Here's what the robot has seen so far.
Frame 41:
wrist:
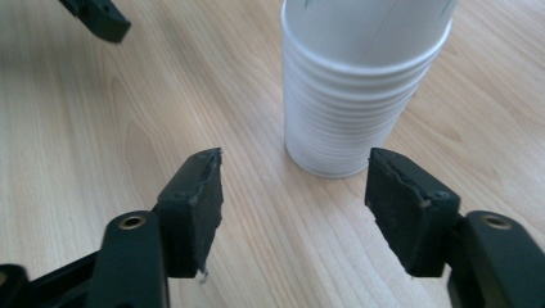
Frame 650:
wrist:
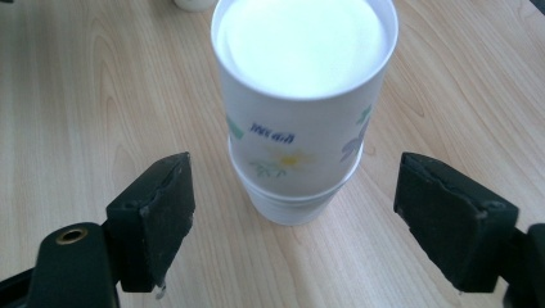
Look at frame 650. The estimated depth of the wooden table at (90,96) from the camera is 29.2cm.
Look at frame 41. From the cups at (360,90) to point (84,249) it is 20.8cm.
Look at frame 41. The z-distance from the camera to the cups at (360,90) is 12.1cm.
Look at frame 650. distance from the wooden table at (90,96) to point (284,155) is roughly 27.5cm
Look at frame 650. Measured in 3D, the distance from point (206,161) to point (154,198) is 19.6cm.
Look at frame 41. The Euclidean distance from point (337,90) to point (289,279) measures 12.3cm.
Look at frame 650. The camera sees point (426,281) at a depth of 21.8cm.
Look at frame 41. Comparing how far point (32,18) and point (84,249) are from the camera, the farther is point (32,18).
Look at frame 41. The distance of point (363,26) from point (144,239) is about 9.4cm.
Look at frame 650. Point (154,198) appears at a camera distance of 6.8cm.
